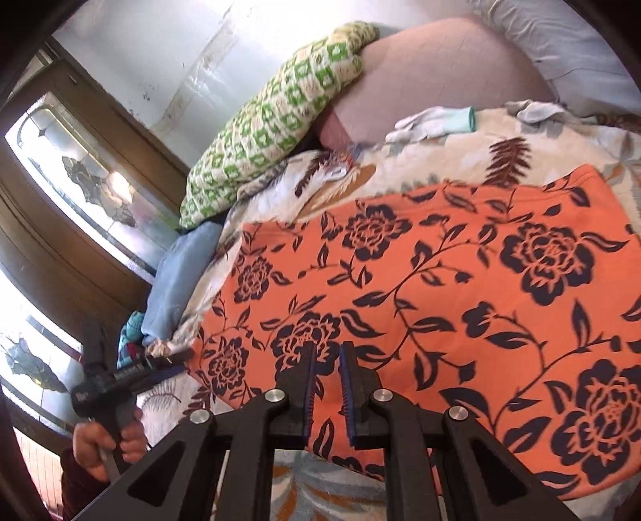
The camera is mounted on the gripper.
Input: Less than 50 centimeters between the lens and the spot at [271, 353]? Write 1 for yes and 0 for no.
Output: 1
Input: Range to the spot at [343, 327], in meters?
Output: 0.202 meters.
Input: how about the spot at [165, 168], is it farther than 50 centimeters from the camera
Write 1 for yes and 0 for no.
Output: 1
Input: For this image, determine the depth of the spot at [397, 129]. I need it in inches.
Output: 14.8 inches.
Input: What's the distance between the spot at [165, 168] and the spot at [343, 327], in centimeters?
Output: 126.4 centimeters.
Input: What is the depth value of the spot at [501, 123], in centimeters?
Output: 24.6 centimeters.
